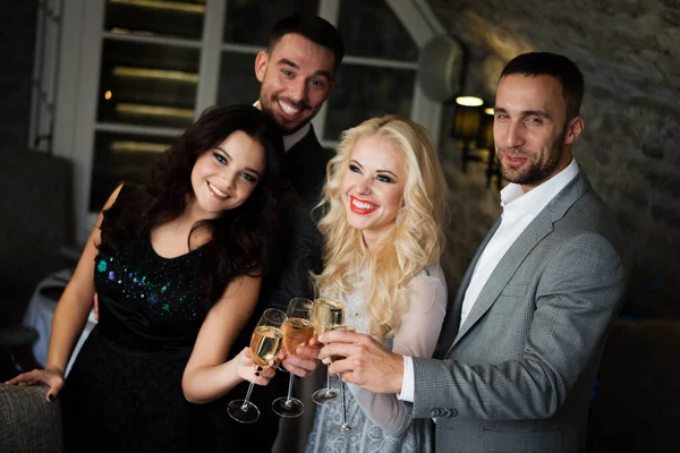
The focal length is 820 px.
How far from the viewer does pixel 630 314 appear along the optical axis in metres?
3.60

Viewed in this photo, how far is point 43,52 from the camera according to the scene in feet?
17.5

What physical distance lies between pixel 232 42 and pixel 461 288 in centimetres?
352

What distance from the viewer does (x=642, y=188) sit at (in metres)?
3.41

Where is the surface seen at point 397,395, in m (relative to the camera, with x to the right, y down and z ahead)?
(0.16, 0.48, 2.30)

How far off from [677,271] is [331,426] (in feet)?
5.46

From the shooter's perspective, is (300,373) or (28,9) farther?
(28,9)

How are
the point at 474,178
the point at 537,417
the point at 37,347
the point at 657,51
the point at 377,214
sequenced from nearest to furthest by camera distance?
the point at 537,417
the point at 377,214
the point at 657,51
the point at 37,347
the point at 474,178

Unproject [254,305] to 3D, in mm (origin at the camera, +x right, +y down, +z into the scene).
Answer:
(-268, 247, 2559)

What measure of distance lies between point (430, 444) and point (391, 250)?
1.90 feet

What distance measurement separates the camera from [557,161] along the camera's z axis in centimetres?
219

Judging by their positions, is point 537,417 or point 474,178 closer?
point 537,417

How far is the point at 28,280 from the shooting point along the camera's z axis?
4.99 meters

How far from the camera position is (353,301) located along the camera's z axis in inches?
97.1

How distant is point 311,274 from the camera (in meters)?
2.64

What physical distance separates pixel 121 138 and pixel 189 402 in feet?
10.8

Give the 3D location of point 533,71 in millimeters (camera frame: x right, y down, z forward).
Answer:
(520, -416, 2199)

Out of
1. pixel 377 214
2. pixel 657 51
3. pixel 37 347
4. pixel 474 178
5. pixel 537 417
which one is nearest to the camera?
pixel 537 417

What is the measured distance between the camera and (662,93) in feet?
10.3

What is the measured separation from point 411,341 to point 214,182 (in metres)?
0.77

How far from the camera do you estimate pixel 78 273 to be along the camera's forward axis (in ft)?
8.95

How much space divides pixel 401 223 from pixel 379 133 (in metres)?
0.28

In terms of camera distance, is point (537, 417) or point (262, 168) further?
point (262, 168)
